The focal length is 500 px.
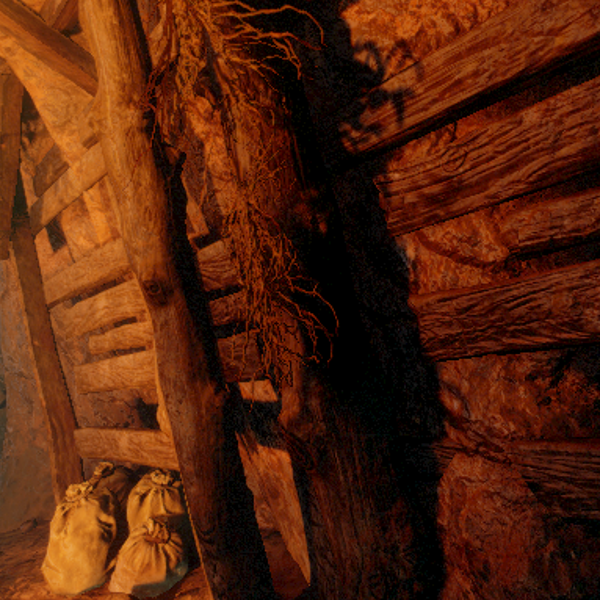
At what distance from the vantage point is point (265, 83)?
5.99ft

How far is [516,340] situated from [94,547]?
3.67m

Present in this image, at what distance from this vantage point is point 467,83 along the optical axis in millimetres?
1510

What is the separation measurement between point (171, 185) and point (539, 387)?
2.06 meters

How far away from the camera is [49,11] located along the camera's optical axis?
10.6 feet

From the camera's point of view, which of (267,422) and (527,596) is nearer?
(527,596)

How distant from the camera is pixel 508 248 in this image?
62.4 inches

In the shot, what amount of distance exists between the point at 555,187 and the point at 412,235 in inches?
21.3

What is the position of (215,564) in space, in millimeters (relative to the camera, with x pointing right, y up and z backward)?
(-402, -1263, -2723)

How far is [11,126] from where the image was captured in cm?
394

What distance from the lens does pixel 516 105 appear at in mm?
1542

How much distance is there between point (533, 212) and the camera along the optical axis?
149 centimetres

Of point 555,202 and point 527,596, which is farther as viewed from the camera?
point 527,596

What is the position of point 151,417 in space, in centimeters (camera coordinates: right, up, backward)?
(-144, -110, -526)

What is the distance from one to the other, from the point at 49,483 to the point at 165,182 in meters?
4.70

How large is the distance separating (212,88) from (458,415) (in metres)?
1.55

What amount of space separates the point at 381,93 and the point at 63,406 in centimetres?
420

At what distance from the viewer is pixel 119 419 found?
546cm

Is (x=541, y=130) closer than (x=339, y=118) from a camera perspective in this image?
Yes

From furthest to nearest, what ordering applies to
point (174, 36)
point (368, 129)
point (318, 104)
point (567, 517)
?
1. point (174, 36)
2. point (318, 104)
3. point (368, 129)
4. point (567, 517)

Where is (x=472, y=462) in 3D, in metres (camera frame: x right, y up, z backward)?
(0.60, -0.55, -1.82)

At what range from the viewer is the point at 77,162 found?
3739mm

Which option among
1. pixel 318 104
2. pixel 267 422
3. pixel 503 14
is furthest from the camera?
pixel 267 422
